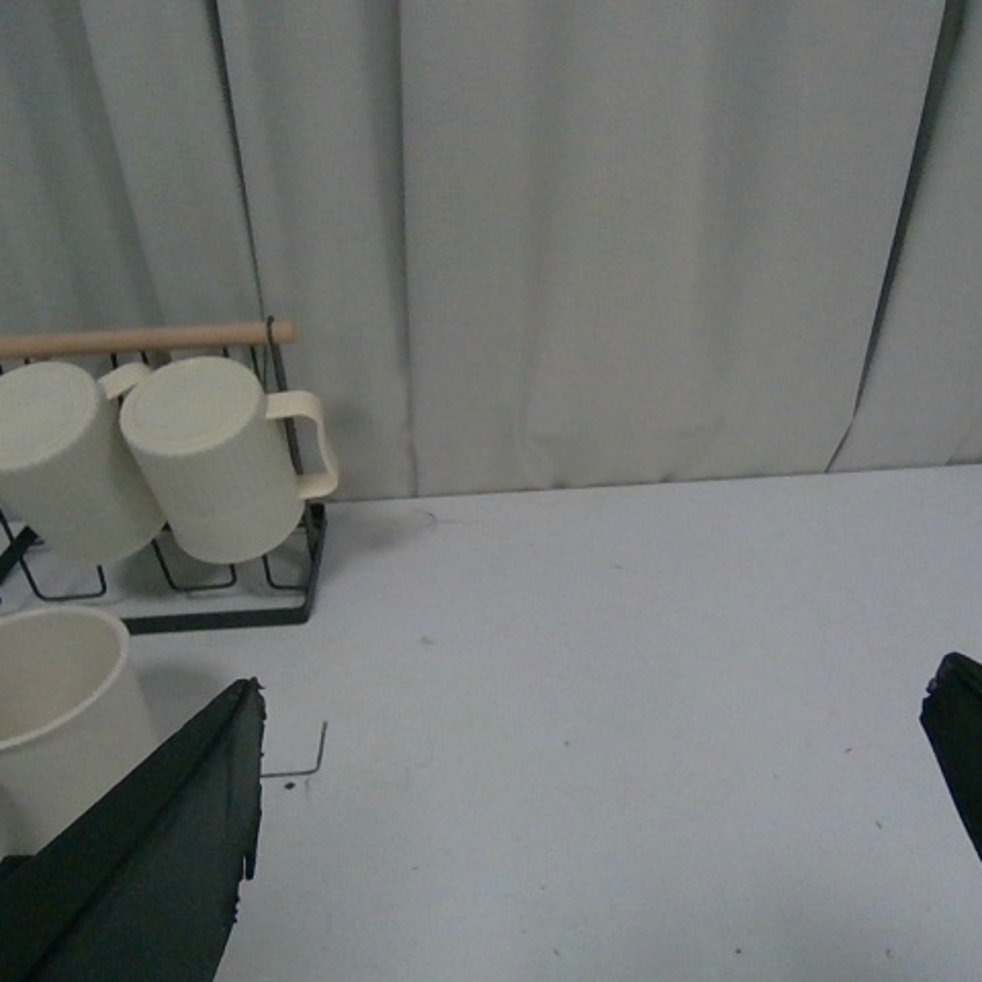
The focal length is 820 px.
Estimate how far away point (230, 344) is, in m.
0.490
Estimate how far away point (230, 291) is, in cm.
52.6
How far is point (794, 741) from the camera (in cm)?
43.0
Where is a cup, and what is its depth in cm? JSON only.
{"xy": [201, 424], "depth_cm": 42.3}
